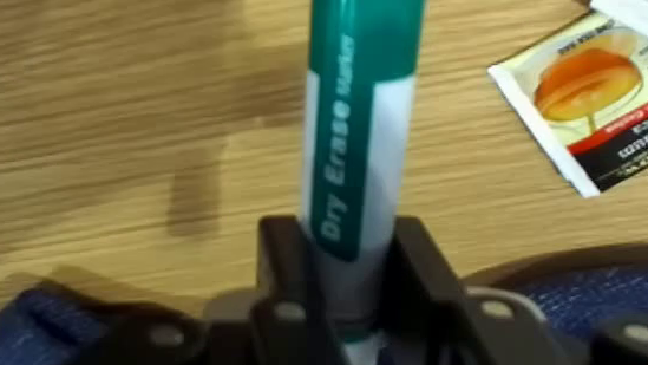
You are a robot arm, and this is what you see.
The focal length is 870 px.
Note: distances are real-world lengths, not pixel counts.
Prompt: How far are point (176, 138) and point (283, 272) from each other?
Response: 15.0 cm.

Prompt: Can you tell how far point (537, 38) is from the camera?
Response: 27.5 cm.

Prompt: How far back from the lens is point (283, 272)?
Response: 14.7 cm.

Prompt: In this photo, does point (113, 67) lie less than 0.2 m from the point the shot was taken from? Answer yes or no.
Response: No.

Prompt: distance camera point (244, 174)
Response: 29.9 cm.

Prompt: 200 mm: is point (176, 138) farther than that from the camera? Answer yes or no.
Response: Yes.

